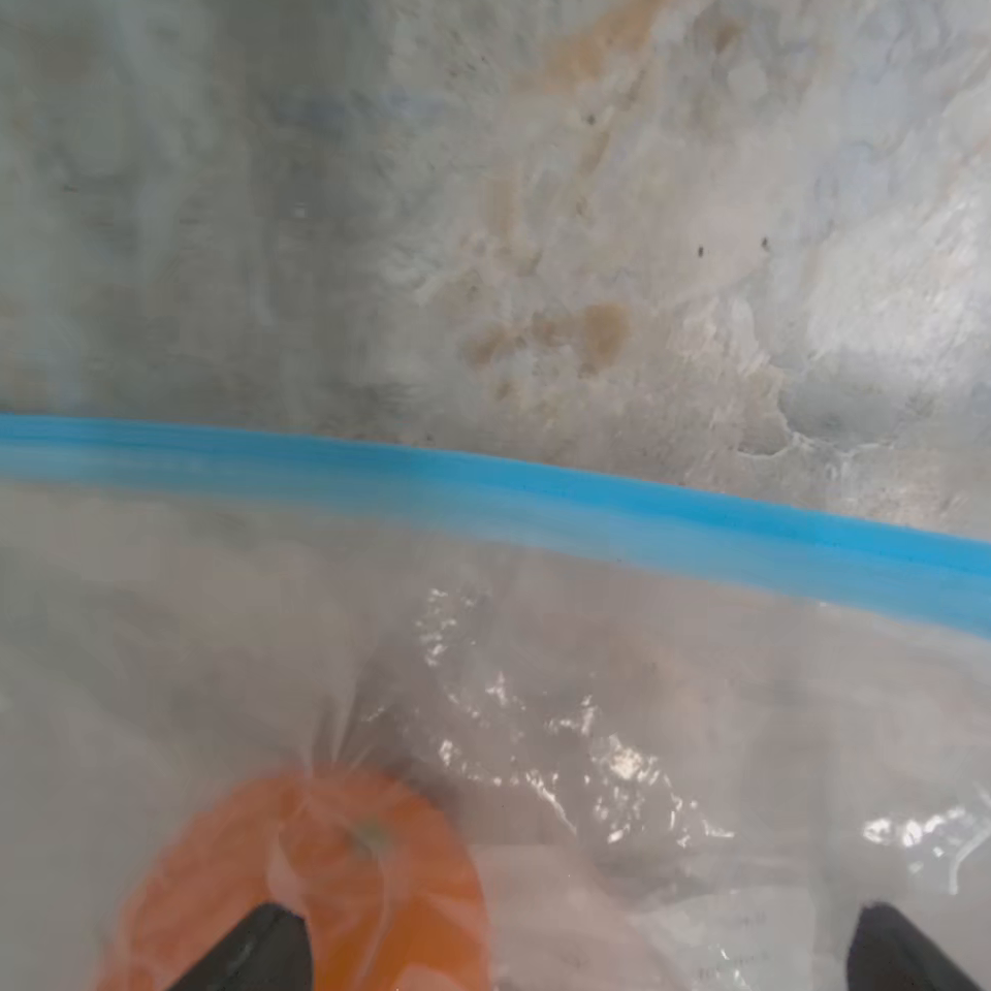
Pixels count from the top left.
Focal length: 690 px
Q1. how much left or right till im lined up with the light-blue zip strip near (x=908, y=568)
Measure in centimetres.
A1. 6.5 centimetres to the right.

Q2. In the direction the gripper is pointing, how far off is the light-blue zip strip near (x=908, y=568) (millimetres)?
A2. Roughly 57 millimetres.

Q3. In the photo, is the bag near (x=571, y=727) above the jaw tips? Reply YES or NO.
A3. YES.

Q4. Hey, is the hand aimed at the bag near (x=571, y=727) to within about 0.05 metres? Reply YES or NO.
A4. YES.

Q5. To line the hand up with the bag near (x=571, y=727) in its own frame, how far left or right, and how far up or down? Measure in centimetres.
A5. 0.2 centimetres to the left / 2.2 centimetres down.

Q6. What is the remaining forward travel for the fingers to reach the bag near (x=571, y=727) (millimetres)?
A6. Roughly 63 millimetres.

